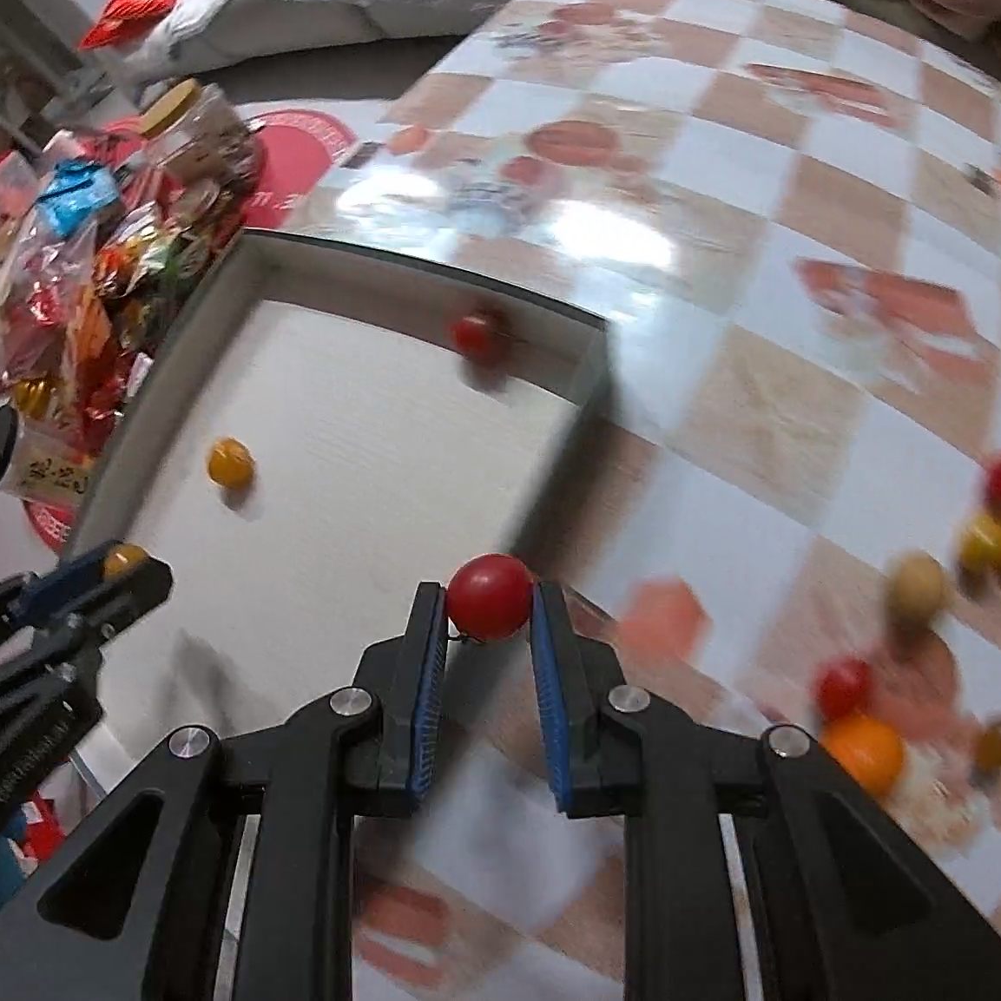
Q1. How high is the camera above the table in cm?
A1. approx. 19.3 centimeters

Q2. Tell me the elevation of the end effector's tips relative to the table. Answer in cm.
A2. approx. 6.3 centimeters

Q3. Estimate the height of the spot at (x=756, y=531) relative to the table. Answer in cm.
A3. approx. 0.0 centimeters

